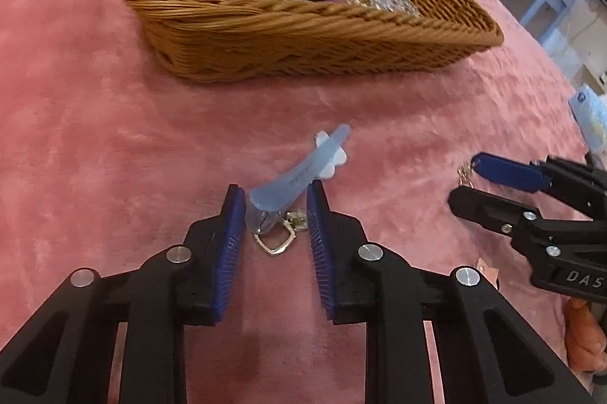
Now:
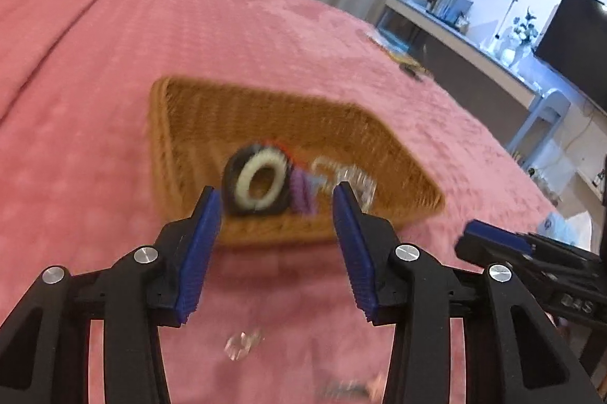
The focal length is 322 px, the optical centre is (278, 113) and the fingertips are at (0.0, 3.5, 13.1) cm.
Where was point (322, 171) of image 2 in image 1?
out of view
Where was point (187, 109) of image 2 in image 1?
out of view
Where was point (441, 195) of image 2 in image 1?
[497, 27]
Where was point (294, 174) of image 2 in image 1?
out of view
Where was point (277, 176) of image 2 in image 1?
out of view
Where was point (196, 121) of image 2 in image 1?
out of view
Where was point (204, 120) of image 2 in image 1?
out of view
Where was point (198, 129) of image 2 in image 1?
out of view
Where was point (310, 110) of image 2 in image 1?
out of view
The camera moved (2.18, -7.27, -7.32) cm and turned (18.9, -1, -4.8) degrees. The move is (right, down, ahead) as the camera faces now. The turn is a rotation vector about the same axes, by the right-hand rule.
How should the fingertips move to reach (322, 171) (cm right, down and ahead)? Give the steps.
In image 1: out of view, so can't triangulate
Depth ~ 33.8 cm
Right of the camera ~ 4.8 cm
Down from the camera ~ 6.2 cm
Offset = (right, down, depth) - fingertips = (4.8, 6.2, 33.8) - (0.0, 3.5, 13.1) = (4.8, 2.7, 20.7) cm
Is that point where the fingertips would close? no
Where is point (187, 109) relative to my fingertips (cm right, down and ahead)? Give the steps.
In image 1: out of view, so can't triangulate
Depth ~ 32.3 cm
Right of the camera ~ -9.3 cm
Down from the camera ~ -0.5 cm
Offset = (right, down, depth) - fingertips = (-9.3, -0.5, 32.3) - (0.0, 3.5, 13.1) = (-9.3, -4.0, 19.2) cm
Is that point where the fingertips would close? no
